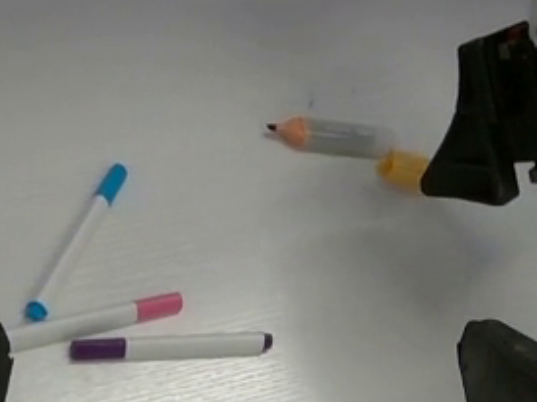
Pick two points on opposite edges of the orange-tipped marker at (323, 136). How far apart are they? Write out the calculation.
Real span ~ 9.9 cm
Opposite edges: (267, 128), (391, 146)
Span in pixels = sqrt((391 - 267)**2 + (146 - 128)**2) = 125 px
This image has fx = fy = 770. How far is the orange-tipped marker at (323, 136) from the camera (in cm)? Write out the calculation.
Distance = focal length * real span / span in pixels = 770 * 9.9 / 125 = 61.0 cm
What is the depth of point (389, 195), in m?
0.579
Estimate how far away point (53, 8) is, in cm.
56.8
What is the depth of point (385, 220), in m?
0.565
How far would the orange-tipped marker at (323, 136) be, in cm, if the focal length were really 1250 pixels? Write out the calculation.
Distance = focal length * real span / span in pixels = 1250 * 9.9 / 125 = 99.0 cm
